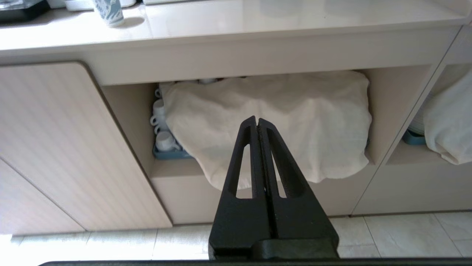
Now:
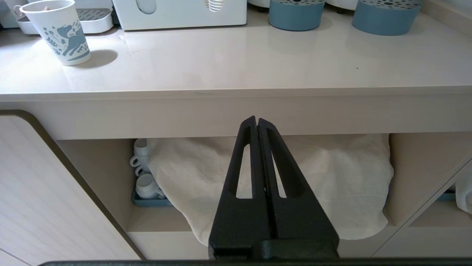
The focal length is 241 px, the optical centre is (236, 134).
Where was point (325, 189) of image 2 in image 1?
[313, 133]
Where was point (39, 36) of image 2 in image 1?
[82, 11]
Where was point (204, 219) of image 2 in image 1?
[214, 164]
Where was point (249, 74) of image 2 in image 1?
[245, 25]
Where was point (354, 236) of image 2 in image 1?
[340, 174]
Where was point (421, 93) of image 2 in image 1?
[371, 31]
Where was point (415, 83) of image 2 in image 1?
[366, 24]
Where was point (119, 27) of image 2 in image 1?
[142, 3]
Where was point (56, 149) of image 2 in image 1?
[101, 94]
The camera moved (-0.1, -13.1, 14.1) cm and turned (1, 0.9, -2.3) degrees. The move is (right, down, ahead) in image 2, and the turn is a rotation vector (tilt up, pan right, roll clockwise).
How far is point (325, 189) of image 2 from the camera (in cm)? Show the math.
Same point in image 1: (313, 133)
Lens distortion: small
Without the rotation = (313, 133) rotated by (-1, -0.9, 2.3) degrees = (309, 140)
Shift in y = 140 − 189 = -49 px
Pixels from centre = 140 − 134 = 6 px
Depth = (focal length × move down − pixels from centre × move ahead) / shift = (241 × (-13.1) − 6 × 14.1) / (-49) = (-3157.1 − 84.6) / (-49) = -3241.7 / (-49) = 66.2 cm
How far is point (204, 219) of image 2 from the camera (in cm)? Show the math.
Same point in image 1: (214, 164)
Lens distortion: small
Without the rotation = (214, 164) rotated by (-1, -0.9, 2.3) degrees = (209, 167)
Shift in y = 167 − 219 = -52 px
Pixels from centre = 167 − 134 = 33 px
Depth = (focal length × move down − pixels from centre × move ahead) / shift = (241 × (-13.1) − 33 × 14.1) / (-52) = (-3157.1 − 465.3) / (-52) = -3622.4 / (-52) = 69.7 cm
